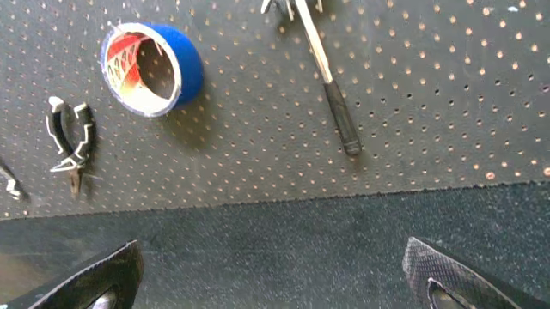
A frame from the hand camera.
Is the pegboard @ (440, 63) higher or lower than the gripper's aim point in the wrist camera, and by what distance? up by 27 mm
Along the approach direction, how far must the gripper still advance to reach the pegboard? 208 mm
how far forward must the claw go to be level with the blue tape roll @ (142, 101) 246 mm
